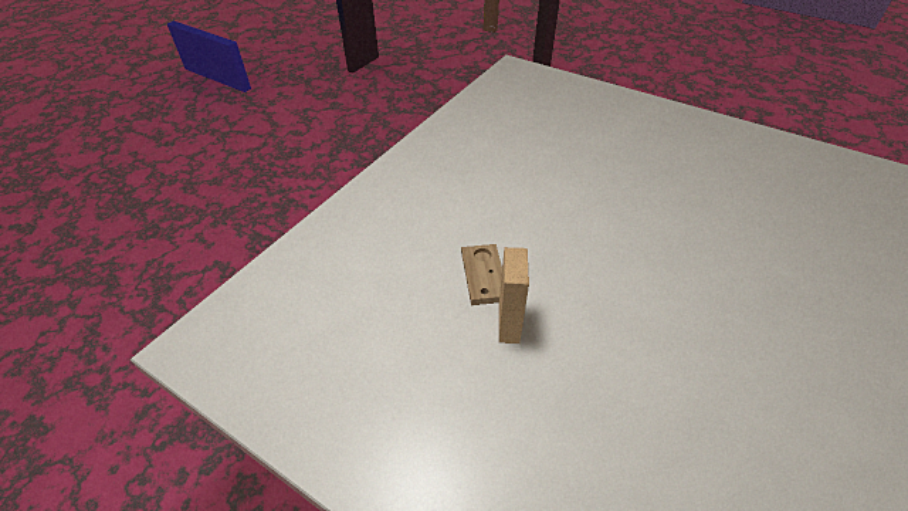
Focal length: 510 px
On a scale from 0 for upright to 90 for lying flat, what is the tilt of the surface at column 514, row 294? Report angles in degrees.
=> 0
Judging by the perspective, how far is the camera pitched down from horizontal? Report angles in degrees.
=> 47
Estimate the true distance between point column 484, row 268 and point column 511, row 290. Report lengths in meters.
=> 0.144
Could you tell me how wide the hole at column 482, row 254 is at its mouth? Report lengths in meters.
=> 0.025
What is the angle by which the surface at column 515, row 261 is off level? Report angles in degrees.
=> 0
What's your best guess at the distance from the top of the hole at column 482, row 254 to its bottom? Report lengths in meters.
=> 0.008
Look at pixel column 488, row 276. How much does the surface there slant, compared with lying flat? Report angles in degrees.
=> 1
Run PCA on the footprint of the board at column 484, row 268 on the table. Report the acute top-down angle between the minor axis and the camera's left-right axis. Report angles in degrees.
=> 7
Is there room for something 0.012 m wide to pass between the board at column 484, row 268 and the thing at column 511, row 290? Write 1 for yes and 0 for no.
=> 0
